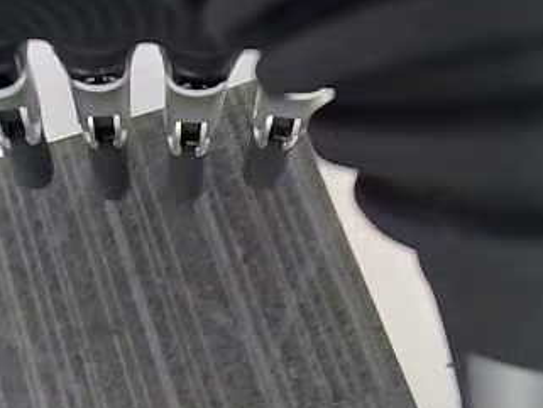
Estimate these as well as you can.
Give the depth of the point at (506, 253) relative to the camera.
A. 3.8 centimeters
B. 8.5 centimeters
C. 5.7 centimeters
C
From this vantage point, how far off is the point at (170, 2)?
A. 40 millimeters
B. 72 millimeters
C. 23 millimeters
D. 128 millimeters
B
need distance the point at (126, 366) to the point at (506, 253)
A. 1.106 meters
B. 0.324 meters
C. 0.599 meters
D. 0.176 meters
C
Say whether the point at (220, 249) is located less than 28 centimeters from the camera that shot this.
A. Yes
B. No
B
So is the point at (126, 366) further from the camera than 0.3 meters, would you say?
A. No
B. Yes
B
